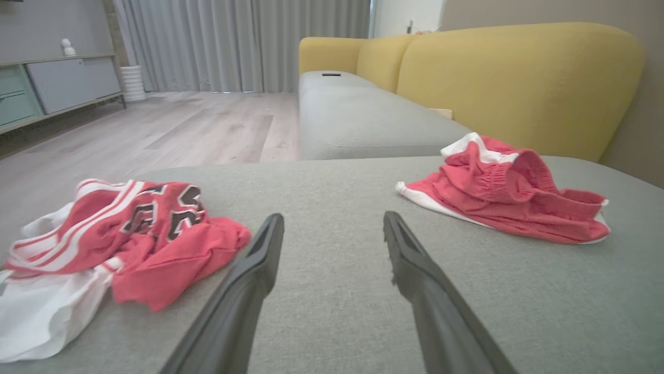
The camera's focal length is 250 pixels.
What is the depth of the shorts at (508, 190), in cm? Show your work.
Actual size ≈ 10.0 cm
Edges: (496, 229), (521, 149)
Size in pixels = √((521 - 496)² + (229 - 149)²) = 84 px
Depth = focal length × actual size / size in pixels = 250 × 10.0 / 84 = 29.8 cm
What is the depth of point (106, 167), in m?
1.31
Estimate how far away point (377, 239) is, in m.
0.28
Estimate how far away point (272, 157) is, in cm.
150.0
